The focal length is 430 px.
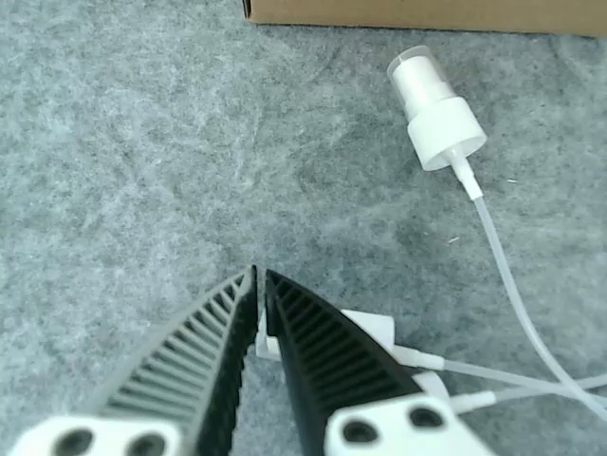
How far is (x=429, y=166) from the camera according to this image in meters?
0.16

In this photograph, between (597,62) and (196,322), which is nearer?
(196,322)

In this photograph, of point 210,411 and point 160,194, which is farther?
point 160,194

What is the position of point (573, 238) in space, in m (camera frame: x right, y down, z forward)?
(0.104, 0.003, 0.165)

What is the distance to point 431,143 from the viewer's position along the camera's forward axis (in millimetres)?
157

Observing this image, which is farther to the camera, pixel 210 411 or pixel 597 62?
pixel 597 62

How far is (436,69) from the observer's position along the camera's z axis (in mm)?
166

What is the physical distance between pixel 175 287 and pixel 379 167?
0.310 feet

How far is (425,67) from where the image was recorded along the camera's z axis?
0.536 feet

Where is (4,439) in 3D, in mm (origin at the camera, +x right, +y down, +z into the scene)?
(-112, 77, 158)

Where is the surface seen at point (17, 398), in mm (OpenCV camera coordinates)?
(-106, 61, 158)

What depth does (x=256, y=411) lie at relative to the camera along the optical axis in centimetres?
15.9

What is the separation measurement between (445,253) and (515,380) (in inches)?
2.00

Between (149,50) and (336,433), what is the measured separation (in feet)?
0.59

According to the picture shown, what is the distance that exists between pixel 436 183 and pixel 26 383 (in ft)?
0.58

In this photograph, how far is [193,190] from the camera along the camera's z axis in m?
0.17

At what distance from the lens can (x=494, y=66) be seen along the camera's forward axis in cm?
18.6

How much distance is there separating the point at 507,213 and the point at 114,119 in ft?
0.55

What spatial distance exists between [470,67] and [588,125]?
54mm

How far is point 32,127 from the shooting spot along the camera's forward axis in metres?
0.18

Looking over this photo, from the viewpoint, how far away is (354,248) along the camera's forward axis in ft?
0.55
